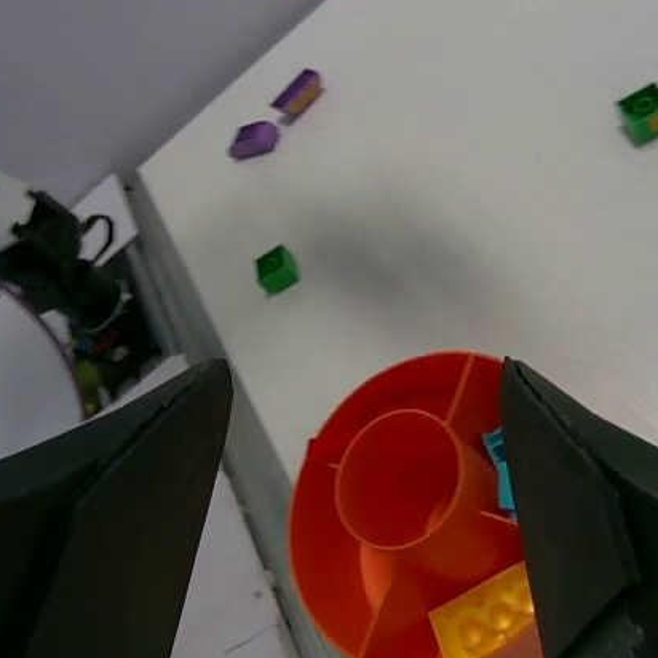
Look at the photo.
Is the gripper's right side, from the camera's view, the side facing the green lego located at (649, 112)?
Yes.
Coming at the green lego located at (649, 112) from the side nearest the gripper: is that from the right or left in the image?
Left.
